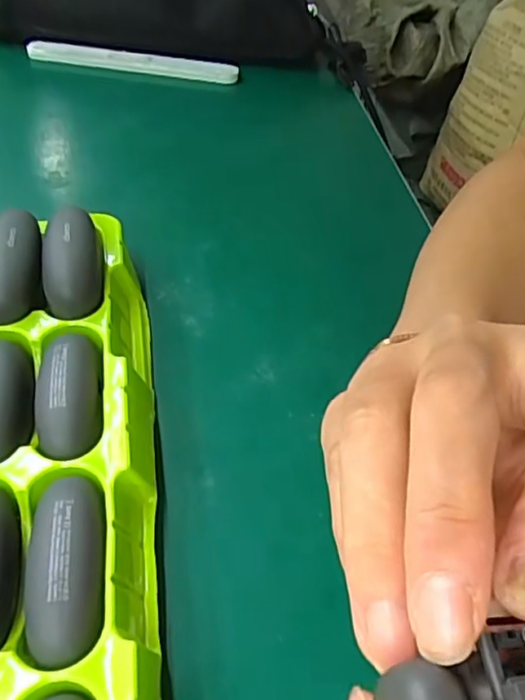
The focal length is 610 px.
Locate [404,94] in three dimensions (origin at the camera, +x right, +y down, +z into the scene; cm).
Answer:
(31.5, -56.4, 136.4)

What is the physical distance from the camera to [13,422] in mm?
242

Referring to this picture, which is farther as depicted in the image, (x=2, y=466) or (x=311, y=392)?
(x=311, y=392)

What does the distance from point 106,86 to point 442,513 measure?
0.50m

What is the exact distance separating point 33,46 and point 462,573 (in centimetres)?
54.9

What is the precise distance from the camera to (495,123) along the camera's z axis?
3.730ft

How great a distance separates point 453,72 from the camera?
4.321 feet

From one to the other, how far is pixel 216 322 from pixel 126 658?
17.9 centimetres

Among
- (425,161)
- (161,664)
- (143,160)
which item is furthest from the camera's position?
(425,161)

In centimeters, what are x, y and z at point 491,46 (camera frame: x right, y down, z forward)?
(41.9, -55.5, 113.2)

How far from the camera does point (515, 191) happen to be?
335mm

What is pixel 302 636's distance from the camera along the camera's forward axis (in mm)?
222

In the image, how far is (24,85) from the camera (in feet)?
1.67

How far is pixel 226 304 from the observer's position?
13.33 inches

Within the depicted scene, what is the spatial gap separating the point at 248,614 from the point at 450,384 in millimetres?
140

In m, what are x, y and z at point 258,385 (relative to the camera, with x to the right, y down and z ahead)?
(-0.002, 0.018, 0.300)

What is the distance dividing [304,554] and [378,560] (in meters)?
0.13

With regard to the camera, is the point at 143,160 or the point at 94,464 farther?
the point at 143,160

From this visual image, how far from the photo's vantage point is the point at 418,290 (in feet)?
0.97

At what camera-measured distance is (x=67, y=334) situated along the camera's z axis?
0.908ft

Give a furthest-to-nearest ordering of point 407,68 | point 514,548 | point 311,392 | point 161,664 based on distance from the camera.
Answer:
point 407,68
point 311,392
point 161,664
point 514,548

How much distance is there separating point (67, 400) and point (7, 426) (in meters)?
0.03

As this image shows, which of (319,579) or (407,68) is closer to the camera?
(319,579)
